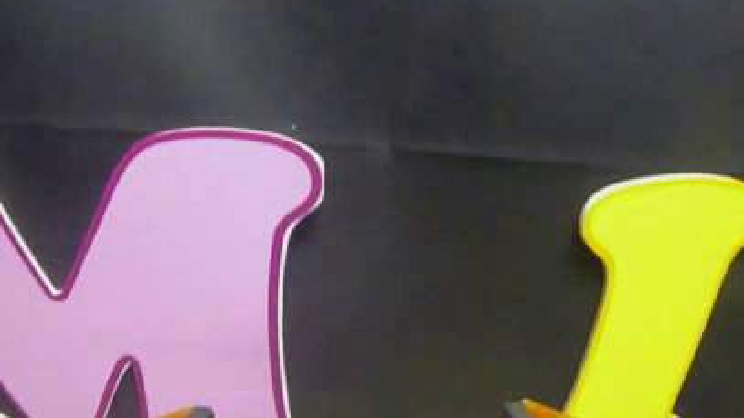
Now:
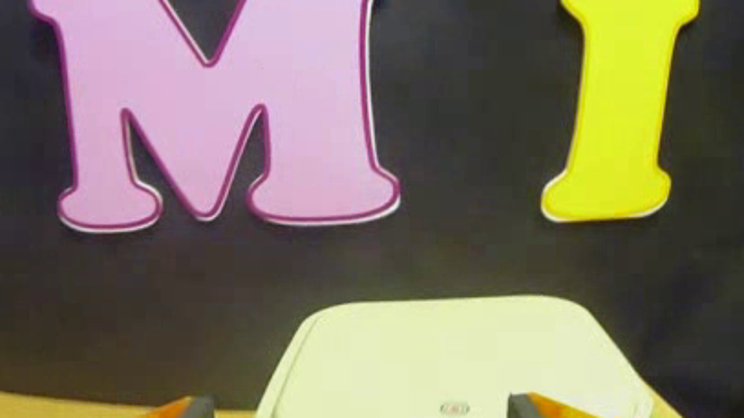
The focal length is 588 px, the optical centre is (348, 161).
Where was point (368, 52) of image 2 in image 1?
[281, 305]
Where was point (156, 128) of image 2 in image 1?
[0, 359]
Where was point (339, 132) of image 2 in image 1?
[240, 399]
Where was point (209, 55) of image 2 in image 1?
[57, 285]
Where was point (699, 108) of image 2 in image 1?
[729, 347]
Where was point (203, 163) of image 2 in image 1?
[63, 408]
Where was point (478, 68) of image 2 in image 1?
[445, 321]
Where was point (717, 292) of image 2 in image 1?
out of view
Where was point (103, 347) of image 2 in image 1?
out of view
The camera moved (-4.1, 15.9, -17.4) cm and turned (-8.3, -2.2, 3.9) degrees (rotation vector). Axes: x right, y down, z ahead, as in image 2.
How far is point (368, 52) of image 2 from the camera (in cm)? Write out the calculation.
Same point in image 1: (281, 305)
Lens distortion: too large to triangulate
Depth ~ 53.4 cm
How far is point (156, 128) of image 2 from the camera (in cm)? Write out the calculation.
Same point in image 1: (0, 359)
Lens distortion: too large to triangulate
Depth ~ 54.2 cm
